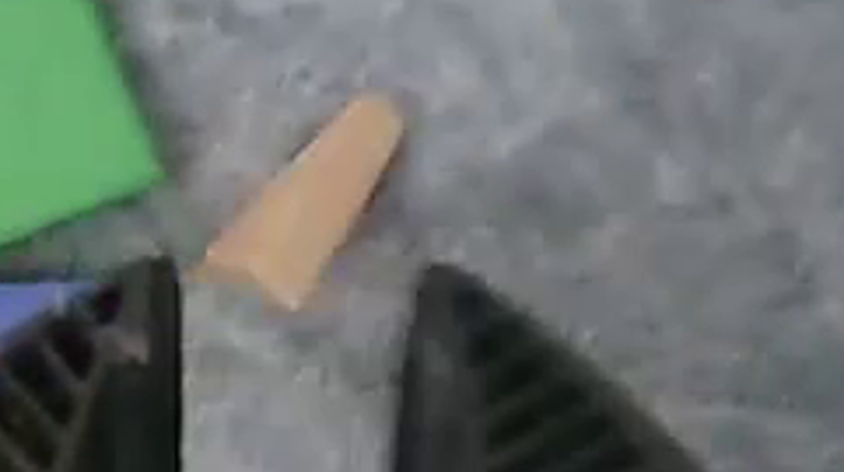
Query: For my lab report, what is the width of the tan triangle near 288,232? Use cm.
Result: 1.3 cm.
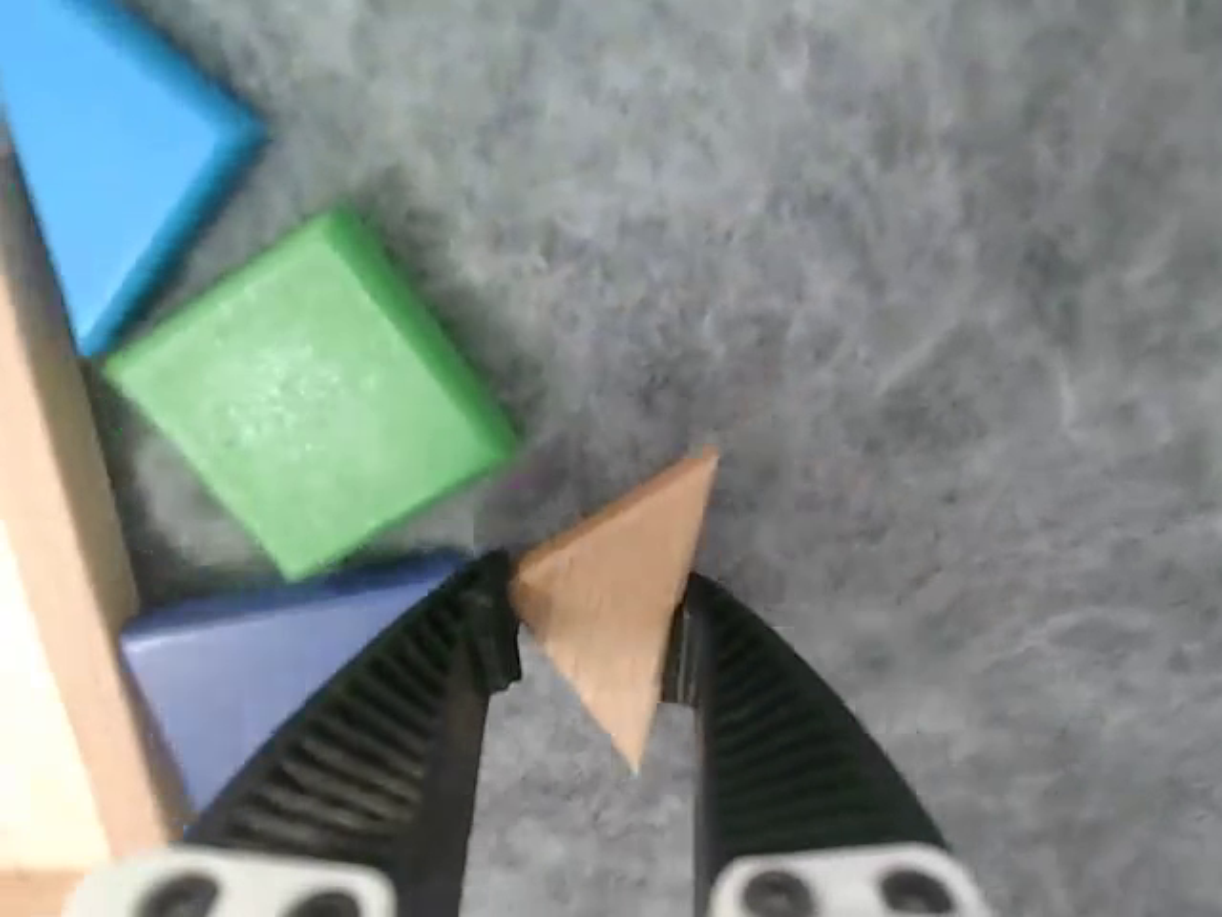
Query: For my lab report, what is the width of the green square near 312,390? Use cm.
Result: 3.6 cm.
